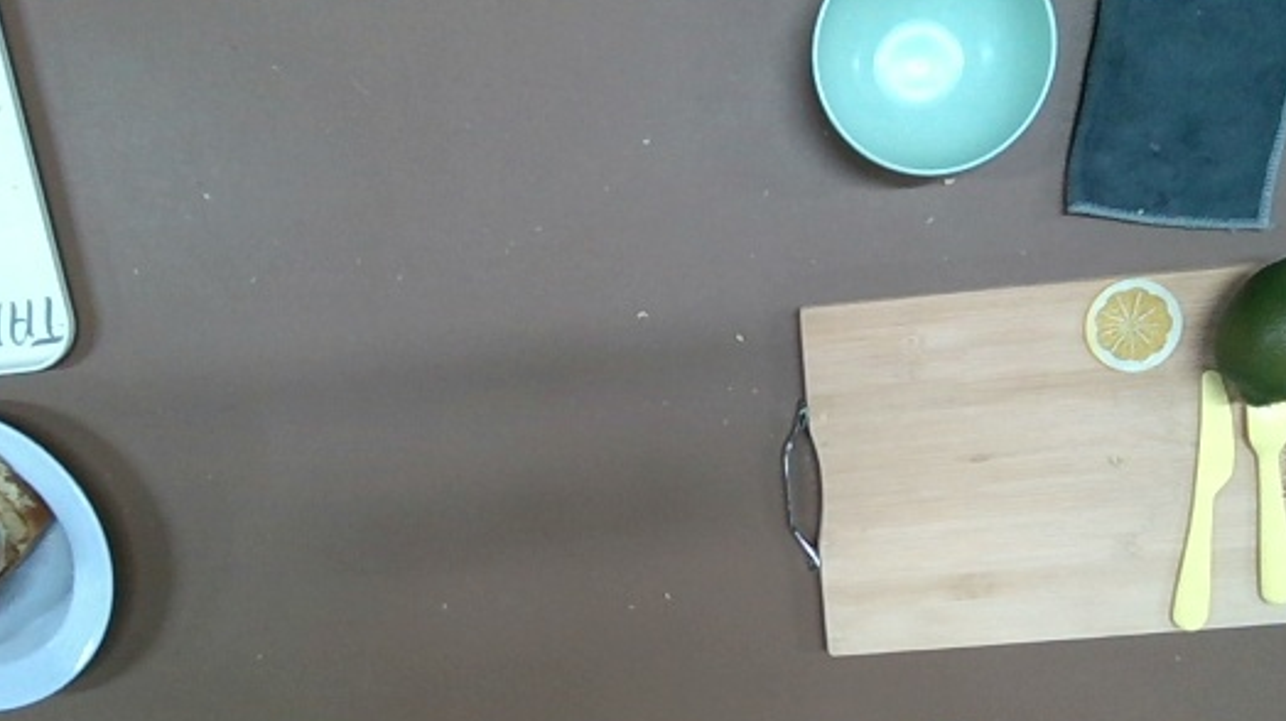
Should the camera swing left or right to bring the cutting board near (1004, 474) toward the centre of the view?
right
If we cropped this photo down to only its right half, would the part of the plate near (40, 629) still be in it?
no
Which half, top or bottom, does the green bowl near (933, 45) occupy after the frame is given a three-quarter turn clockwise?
top
